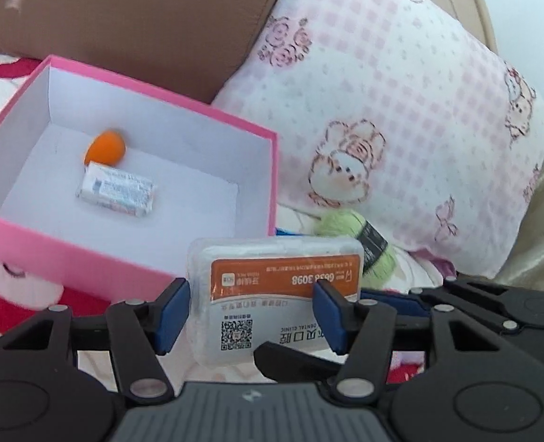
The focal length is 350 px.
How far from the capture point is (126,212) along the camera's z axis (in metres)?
0.369

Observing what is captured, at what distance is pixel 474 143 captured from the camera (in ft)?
1.617

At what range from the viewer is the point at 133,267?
244 millimetres

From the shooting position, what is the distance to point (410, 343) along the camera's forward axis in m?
0.092

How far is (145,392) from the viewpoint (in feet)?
0.192

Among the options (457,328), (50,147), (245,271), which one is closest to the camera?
(457,328)

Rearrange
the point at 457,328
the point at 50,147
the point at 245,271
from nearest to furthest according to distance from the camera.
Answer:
the point at 457,328 < the point at 245,271 < the point at 50,147

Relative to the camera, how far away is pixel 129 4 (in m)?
0.366

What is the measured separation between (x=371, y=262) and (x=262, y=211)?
163 mm

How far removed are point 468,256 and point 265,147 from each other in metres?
0.436

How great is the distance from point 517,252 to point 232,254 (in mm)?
861

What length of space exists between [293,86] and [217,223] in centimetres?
19.9

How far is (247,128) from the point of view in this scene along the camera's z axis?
0.386 metres

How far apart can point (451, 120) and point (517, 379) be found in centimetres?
50.8

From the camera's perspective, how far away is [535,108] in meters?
0.485

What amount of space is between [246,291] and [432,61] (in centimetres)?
46.2

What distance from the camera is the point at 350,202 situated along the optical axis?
495 mm

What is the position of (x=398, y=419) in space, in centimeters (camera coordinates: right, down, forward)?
(2.2, 3.4, 5.1)

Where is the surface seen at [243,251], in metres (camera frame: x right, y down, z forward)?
(-0.011, 0.012, 0.138)

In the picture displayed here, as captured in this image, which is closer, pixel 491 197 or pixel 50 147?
pixel 50 147

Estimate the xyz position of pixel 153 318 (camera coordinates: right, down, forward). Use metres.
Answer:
(-0.035, 0.029, 0.098)

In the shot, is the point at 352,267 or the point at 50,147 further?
the point at 50,147

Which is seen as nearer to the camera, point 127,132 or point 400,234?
point 127,132
